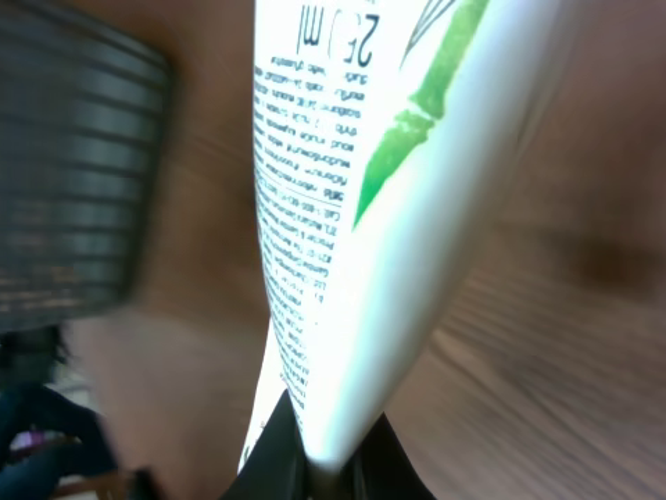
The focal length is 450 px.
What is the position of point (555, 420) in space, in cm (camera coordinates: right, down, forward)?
(10.5, 8.0, 21.0)

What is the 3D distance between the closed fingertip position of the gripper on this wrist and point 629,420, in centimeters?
16.2

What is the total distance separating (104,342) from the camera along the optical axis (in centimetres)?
64.8

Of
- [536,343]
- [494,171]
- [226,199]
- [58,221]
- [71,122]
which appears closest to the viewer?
[494,171]

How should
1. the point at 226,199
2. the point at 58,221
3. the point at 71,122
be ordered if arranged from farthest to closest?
1. the point at 58,221
2. the point at 71,122
3. the point at 226,199

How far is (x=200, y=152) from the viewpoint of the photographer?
46.0cm

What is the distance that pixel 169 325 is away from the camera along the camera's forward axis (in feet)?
1.64

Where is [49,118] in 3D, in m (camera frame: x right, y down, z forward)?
(-0.281, -0.130, 0.444)

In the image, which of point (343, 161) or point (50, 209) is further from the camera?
point (50, 209)

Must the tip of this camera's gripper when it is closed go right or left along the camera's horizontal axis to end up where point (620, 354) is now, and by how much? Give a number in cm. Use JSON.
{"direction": "right", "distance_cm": 12.4}

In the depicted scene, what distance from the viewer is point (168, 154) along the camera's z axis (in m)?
0.51

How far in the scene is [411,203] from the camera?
0.206ft

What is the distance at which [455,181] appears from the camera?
6.1cm

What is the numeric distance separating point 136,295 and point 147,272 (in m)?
0.04

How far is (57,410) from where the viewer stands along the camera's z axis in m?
1.70

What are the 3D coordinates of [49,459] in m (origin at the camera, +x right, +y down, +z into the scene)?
(-0.943, 0.694, 1.492)

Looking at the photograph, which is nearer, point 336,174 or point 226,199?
point 336,174

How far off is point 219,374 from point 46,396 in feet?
5.53

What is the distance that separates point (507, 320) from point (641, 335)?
0.191ft

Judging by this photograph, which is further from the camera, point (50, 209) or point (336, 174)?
point (50, 209)

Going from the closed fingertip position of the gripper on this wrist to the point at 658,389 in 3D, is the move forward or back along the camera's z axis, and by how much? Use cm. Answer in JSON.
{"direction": "forward", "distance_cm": 8.7}

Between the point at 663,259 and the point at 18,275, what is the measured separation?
57.2 cm

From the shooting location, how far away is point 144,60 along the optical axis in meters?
0.49

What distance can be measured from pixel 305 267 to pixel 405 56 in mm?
35

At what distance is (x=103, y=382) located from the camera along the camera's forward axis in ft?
2.13

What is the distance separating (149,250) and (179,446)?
226mm

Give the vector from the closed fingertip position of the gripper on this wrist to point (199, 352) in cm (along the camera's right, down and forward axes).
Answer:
(-13.4, 6.8, 35.7)
